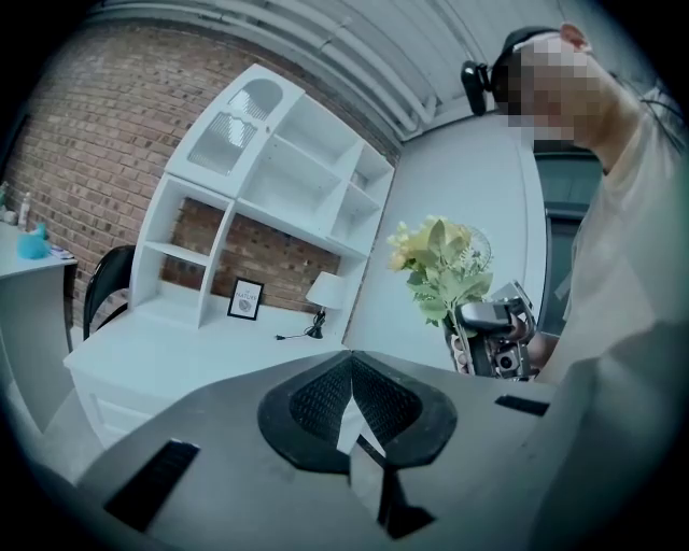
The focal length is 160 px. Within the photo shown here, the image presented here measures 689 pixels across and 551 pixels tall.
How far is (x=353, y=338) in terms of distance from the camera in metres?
1.138

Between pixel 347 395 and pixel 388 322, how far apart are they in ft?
3.115

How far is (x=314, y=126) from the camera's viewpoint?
2.345 ft

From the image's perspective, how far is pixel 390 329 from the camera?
3.147ft

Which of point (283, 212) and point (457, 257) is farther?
point (283, 212)

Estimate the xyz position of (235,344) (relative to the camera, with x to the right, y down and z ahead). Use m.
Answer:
(-0.403, 0.257, 0.501)

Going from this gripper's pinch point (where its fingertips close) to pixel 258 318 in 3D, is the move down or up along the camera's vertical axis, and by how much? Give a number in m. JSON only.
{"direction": "down", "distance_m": 0.178}

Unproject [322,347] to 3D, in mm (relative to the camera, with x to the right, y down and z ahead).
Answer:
(-116, 365, 776)

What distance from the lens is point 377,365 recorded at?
8.6 centimetres

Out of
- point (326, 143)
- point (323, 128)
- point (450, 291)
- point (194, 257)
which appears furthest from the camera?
point (326, 143)

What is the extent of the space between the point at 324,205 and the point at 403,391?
2.861ft

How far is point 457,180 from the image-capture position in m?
0.938

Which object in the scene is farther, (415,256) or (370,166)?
(370,166)

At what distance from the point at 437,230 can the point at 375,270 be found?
3.286 ft

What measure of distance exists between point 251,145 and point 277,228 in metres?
0.423

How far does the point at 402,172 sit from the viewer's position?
53.16 inches

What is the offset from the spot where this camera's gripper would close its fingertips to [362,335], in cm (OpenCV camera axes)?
(10.9, 36.9, 98.2)

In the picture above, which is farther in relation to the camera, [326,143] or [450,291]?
[326,143]

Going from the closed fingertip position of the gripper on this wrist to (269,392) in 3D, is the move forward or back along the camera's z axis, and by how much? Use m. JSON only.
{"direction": "back", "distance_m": 0.053}

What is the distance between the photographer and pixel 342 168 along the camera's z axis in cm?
80.0

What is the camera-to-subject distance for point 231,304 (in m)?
0.711

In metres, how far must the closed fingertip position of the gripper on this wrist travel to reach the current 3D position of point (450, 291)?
0.122

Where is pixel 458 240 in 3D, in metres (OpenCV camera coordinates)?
(0.129, -0.040, 0.163)

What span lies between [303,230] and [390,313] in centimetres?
70.8

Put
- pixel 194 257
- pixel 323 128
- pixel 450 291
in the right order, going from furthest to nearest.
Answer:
pixel 323 128
pixel 194 257
pixel 450 291

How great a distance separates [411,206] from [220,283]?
140.2 cm

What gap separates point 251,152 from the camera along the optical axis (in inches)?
18.54
